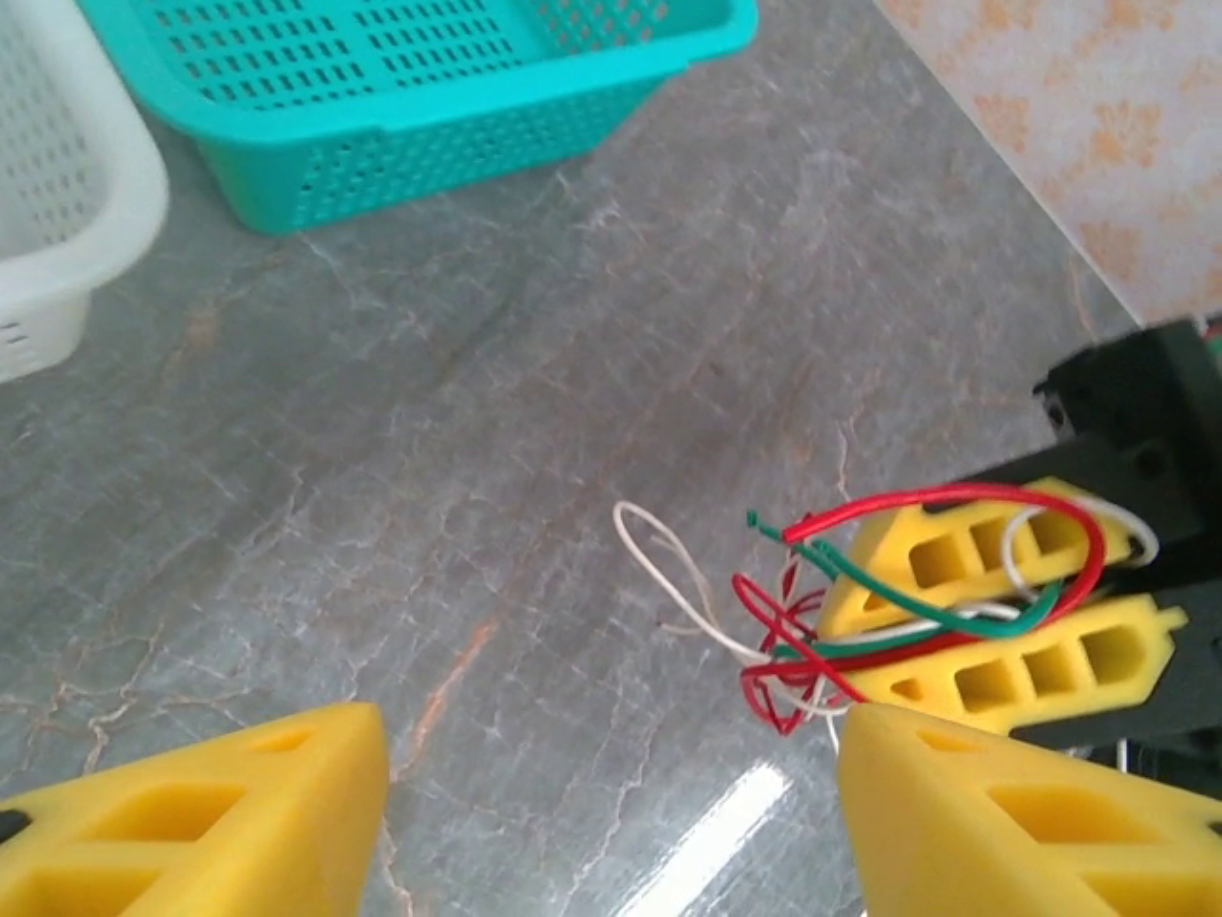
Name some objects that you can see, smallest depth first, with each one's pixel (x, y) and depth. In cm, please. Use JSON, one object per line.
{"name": "white plastic basket", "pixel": [84, 186], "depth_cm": 22.4}
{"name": "teal plastic basket", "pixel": [304, 113], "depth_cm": 23.0}

